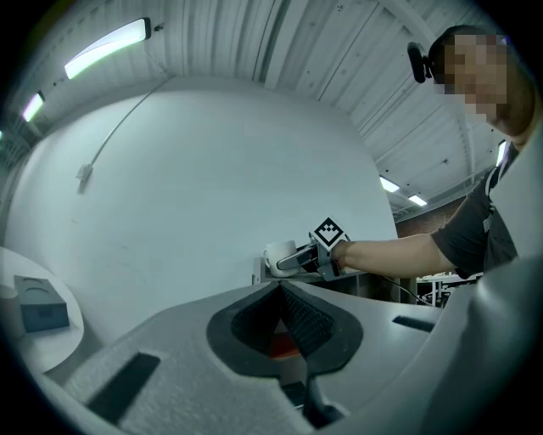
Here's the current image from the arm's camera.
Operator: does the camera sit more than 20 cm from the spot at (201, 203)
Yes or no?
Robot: yes
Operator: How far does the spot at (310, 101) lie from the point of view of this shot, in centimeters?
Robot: 98.9 cm
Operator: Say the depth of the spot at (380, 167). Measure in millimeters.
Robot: 2001 mm
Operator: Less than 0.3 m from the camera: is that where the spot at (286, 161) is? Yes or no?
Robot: no
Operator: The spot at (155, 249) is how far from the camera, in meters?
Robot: 0.342 m
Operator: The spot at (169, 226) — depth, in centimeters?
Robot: 37.9 cm
